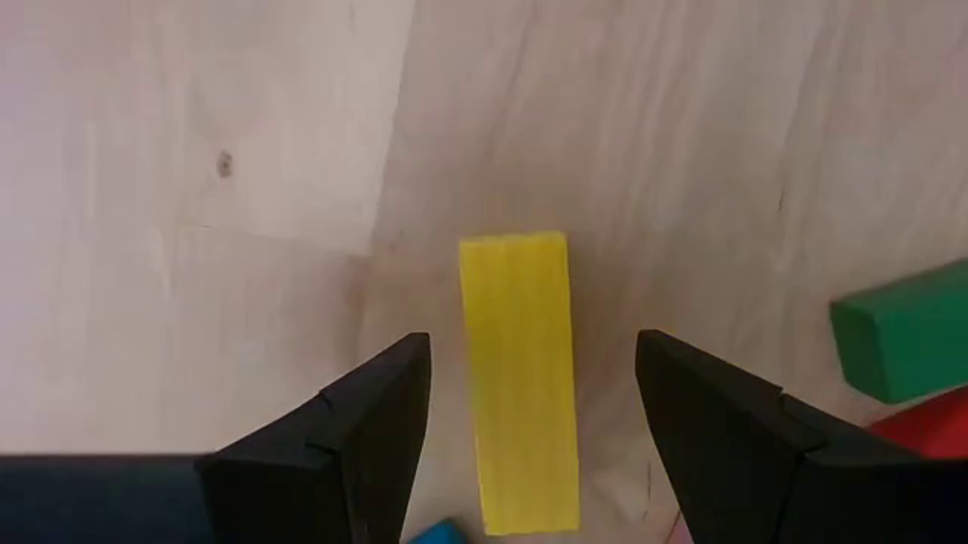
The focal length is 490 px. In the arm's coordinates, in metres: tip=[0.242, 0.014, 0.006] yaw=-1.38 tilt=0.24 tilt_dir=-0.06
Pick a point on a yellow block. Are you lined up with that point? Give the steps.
Yellow block: pixel (521, 380)
Spot straight below the gripper: (533, 362)
Gap right in the image: about -0.003 m
Gap up in the image: about -0.004 m
Image right, in the arm's axes = (cos(yaw), sin(yaw)) = (cos(-1.38), sin(-1.38)) = (0.190, -0.982)
Image up, in the arm's axes = (-sin(yaw), cos(yaw)) = (0.982, 0.190)
Move = gap right * image right + gap up * image up = -0.003 * (0.190, -0.982) + (-0.004) * (0.982, 0.190) = (-0.004, 0.002) m
Goal = tip + move = (0.242, 0.014) + (-0.004, 0.002) = (0.238, 0.016) m
Distance to move = sqrt((-0.004)^2 + 0.002^2) = 0.004 m
Lined up (within 0.02 m)? 0.004 < 0.02, so yes
